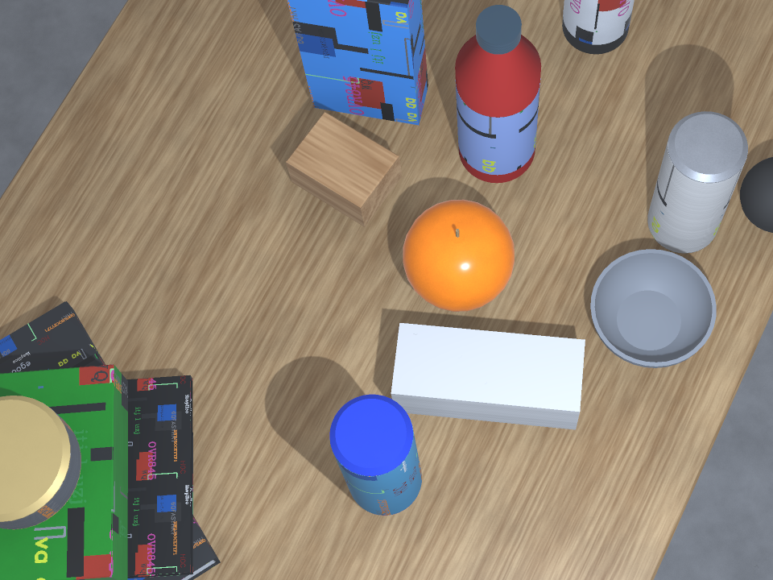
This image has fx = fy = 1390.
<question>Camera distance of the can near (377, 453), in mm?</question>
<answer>approximately 871 mm</answer>
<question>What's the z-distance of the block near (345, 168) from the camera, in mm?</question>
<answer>approximately 1047 mm</answer>
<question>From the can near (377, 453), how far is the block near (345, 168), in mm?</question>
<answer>approximately 263 mm</answer>
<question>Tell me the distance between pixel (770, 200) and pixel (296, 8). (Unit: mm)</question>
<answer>approximately 365 mm</answer>
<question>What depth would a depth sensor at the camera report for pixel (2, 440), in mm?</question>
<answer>approximately 918 mm</answer>
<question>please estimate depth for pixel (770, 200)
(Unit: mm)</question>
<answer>approximately 1002 mm</answer>
